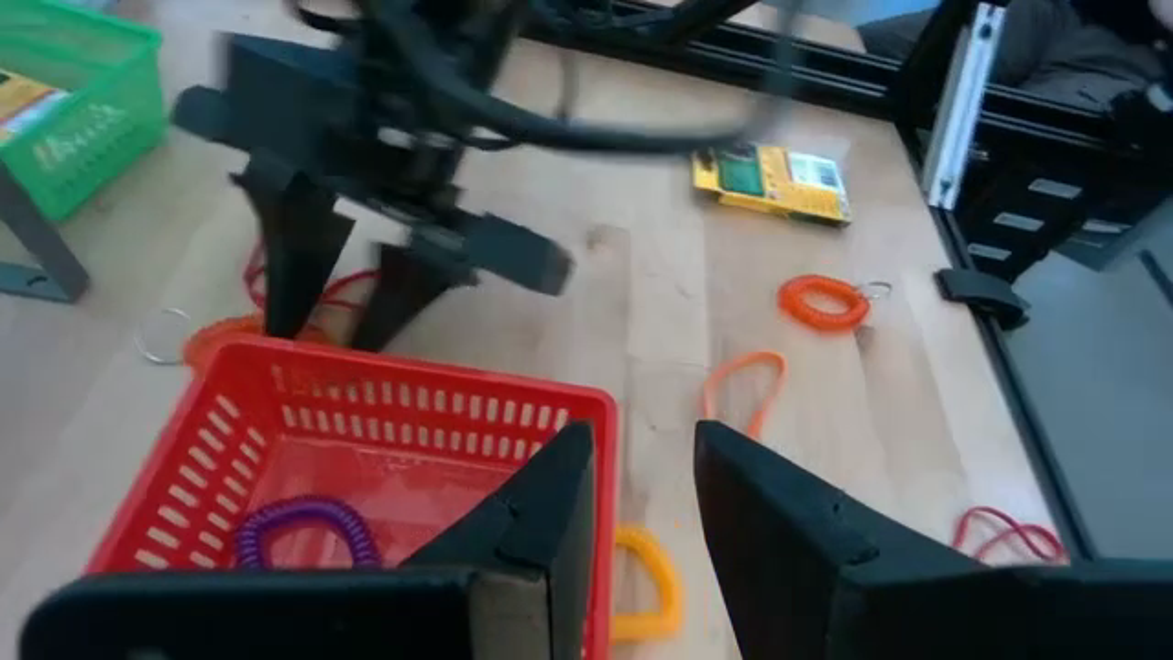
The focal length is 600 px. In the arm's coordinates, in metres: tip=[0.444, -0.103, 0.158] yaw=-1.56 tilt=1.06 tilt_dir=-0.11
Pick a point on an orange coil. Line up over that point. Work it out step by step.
Orange coil: pixel (833, 321)
Going straight down, the gripper lands at: (530, 639)
Offset right in the picture ≈ 0.165 m
Offset up in the picture ≈ 0.176 m
Picture right, in the arm's axes = (cos(yaw), sin(yaw)) = (cos(-1.56), sin(-1.56)) = (0.011, -1.000)
Picture up, in the arm's axes = (-sin(yaw), cos(yaw)) = (1.000, 0.011)
Move = offset right × picture right + offset up × picture up = 0.165 × (0.011, -1.000) + 0.176 × (1.000, 0.011) = (0.178, -0.163) m
Goal = tip + move = (0.444, -0.103) + (0.178, -0.163) = (0.622, -0.266) m
Length of the move = √(0.178² + (-0.163)²) = 0.241 m
Lined up before moving (within 0.02 m)? 0.241 ≥ 0.02, so no
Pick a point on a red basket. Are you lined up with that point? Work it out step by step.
Red basket: pixel (393, 433)
Going straight down, the gripper lands at: (530, 639)
Offset right in the picture ≈ -0.065 m
Offset up in the picture ≈ 0.073 m
Picture right, in the arm's axes = (cos(yaw), sin(yaw)) = (cos(-1.56), sin(-1.56)) = (0.011, -1.000)
Picture up, in the arm's axes = (-sin(yaw), cos(yaw)) = (1.000, 0.011)
Move = offset right × picture right + offset up × picture up = -0.065 × (0.011, -1.000) + 0.073 × (1.000, 0.011) = (0.072, 0.066) m
Goal = tip + move = (0.444, -0.103) + (0.072, 0.066) = (0.516, -0.037) m
Length of the move = √(0.072² + 0.066²) = 0.098 m
Lined up (within 0.02 m)? 0.098 ≥ 0.02, so no
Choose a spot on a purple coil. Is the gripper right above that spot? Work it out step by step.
Purple coil: pixel (299, 510)
Going straight down, the gripper lands at: (530, 639)
Offset right in the picture ≈ -0.095 m
Offset up in the picture ≈ 0.039 m
Picture right, in the arm's axes = (cos(yaw), sin(yaw)) = (cos(-1.56), sin(-1.56)) = (0.011, -1.000)
Picture up, in the arm's axes = (-sin(yaw), cos(yaw)) = (1.000, 0.011)
Move = offset right × picture right + offset up × picture up = -0.095 × (0.011, -1.000) + 0.039 × (1.000, 0.011) = (0.038, 0.095) m
Goal = tip + move = (0.444, -0.103) + (0.038, 0.095) = (0.482, -0.008) m
Length of the move = √(0.038² + 0.095²) = 0.102 m
Lined up (within 0.02 m)? 0.102 ≥ 0.02, so no
